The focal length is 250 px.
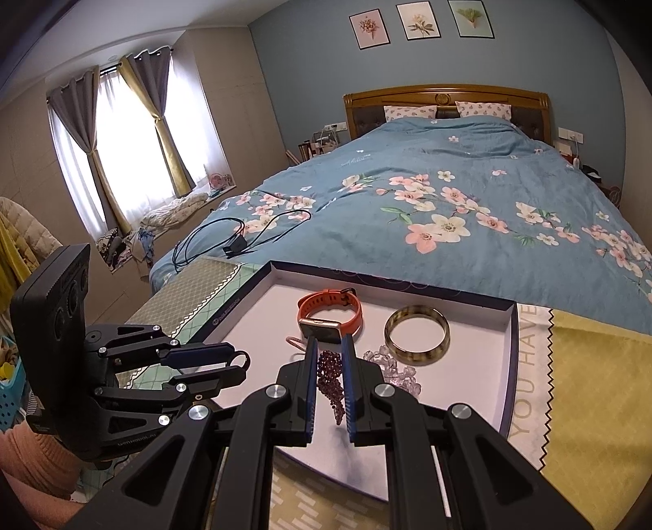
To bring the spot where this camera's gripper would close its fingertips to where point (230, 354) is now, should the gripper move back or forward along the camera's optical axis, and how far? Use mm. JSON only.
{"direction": "forward", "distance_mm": 55}

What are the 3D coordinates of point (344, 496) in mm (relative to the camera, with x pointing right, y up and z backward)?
(12, -150, -127)

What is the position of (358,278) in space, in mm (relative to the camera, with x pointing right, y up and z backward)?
(34, 4, -270)

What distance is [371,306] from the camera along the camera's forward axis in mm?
266

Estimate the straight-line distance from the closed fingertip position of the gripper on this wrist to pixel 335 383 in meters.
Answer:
0.023

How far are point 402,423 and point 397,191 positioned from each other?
620 mm

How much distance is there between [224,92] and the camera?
180.8 cm

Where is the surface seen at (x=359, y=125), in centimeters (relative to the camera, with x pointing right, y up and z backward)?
(29.4, 143.3, -195.4)

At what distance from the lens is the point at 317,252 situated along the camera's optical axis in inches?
19.78

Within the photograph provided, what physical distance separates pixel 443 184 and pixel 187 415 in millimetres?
782

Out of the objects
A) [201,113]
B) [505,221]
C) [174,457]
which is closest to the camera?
[174,457]

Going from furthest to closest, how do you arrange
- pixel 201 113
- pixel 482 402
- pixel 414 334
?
pixel 201 113 > pixel 414 334 > pixel 482 402

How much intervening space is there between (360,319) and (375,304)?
33 millimetres

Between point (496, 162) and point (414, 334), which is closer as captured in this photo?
point (414, 334)

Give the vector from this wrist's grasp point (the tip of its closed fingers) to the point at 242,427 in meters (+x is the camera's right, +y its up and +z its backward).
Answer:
(-0.026, -0.006, 0.068)

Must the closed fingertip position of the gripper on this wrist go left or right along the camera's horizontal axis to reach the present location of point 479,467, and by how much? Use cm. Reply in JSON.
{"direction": "right", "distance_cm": 3.8}

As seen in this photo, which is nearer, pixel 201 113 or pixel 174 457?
pixel 174 457

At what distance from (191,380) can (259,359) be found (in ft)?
0.350

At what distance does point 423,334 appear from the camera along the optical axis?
221mm

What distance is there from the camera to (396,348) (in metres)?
0.206

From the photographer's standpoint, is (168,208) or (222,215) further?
(168,208)

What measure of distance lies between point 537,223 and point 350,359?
2.244 ft

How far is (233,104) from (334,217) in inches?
93.04

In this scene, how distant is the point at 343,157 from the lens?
3.986ft

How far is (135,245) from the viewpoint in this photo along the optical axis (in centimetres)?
157.0

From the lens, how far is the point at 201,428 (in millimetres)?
58

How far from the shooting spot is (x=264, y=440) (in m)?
0.058
